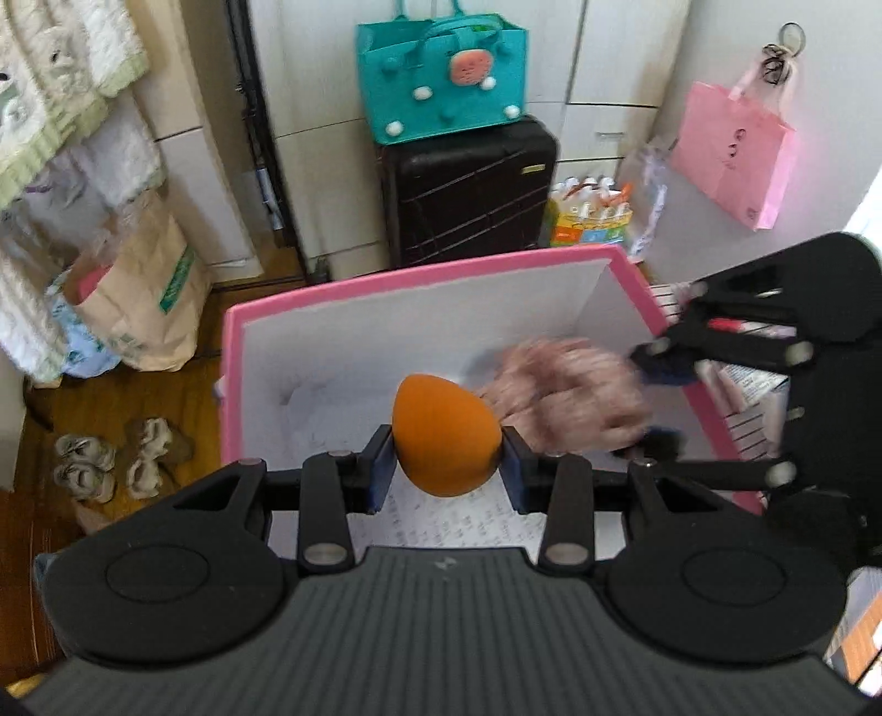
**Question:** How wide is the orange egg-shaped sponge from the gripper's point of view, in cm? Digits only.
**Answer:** 3.7

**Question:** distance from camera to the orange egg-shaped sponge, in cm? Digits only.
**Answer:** 13.2

